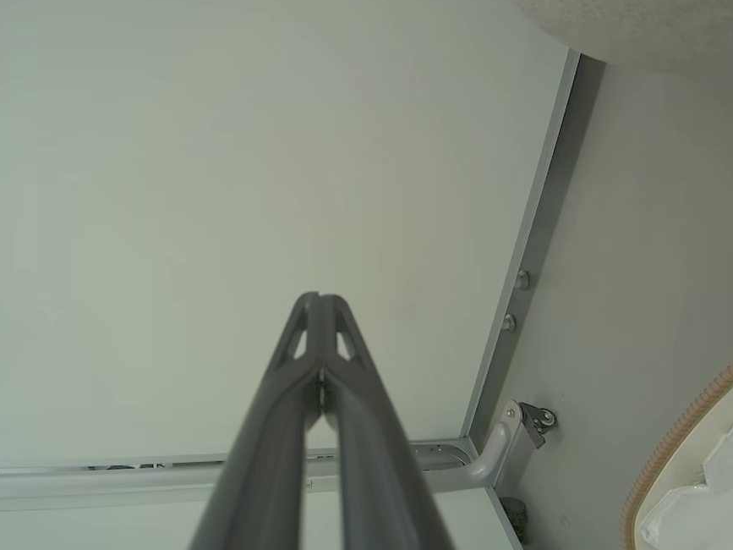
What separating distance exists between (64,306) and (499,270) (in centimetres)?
74.0

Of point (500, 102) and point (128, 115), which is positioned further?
point (500, 102)

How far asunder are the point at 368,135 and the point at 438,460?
694mm

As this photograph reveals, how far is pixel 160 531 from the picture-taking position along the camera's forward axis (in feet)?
2.282

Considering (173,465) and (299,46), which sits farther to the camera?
(173,465)

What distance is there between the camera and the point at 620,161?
2.044ft

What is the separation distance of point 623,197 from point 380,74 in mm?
377

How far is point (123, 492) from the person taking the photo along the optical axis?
743 millimetres

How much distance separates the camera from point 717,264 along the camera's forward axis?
49.9 cm

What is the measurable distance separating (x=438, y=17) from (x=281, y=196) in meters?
0.316

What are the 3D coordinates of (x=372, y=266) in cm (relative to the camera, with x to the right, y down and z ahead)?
(0.9, -1.4, 70.7)

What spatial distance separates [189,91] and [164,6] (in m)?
0.102

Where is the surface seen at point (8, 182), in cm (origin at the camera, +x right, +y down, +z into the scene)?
(-50.5, -13.2, 51.5)

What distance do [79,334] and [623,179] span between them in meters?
0.880

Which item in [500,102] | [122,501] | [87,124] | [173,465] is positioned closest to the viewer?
[87,124]

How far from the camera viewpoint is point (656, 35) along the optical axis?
23.3cm

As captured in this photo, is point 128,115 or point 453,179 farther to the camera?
point 453,179

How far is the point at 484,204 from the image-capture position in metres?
0.690

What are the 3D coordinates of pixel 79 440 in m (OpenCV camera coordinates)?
(-0.584, 0.340, 0.768)

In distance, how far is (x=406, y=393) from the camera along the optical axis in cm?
86.5

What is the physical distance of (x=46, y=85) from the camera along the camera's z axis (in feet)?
1.567

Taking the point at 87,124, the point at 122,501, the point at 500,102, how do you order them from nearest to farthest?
the point at 87,124
the point at 500,102
the point at 122,501

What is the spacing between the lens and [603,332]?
0.667 meters
